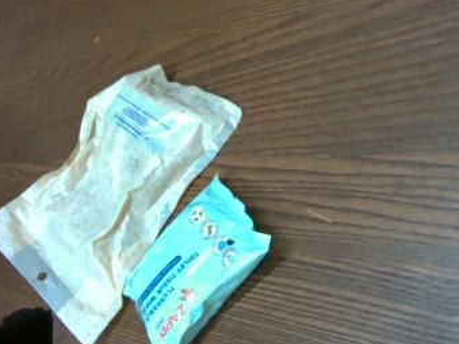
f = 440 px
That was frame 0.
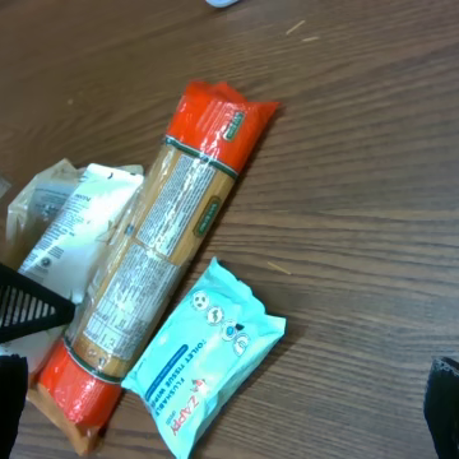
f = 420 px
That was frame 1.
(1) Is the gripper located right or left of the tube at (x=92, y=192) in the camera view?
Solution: right
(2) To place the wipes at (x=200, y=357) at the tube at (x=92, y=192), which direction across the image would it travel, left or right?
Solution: left
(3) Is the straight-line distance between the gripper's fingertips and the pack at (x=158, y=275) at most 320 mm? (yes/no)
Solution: Yes.
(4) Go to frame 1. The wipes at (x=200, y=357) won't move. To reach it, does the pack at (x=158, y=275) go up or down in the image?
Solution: down
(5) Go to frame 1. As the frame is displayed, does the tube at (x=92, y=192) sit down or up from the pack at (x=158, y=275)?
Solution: up
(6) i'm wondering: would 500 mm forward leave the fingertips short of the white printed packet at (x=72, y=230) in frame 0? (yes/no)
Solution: No.
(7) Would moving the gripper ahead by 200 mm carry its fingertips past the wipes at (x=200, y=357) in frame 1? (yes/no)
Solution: Yes.
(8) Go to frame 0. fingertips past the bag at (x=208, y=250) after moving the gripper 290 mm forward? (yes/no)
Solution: Yes.
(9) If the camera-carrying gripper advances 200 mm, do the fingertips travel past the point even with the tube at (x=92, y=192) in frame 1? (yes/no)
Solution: No.
